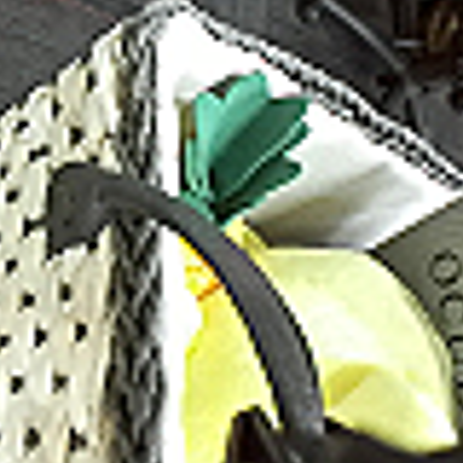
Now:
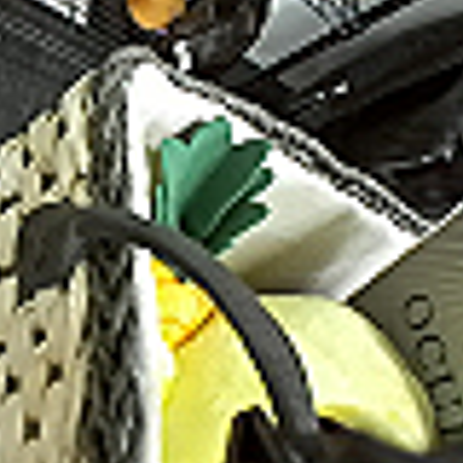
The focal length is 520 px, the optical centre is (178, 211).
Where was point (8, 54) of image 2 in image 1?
out of view
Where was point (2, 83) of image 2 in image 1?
out of view
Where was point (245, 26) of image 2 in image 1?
out of view
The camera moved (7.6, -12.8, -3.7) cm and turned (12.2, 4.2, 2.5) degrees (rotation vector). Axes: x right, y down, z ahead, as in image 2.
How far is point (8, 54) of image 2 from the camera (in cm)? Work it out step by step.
In image 1: out of view, so can't triangulate
Depth ≈ 108.7 cm
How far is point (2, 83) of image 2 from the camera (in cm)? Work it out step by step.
In image 1: out of view, so can't triangulate
Depth ≈ 106.1 cm
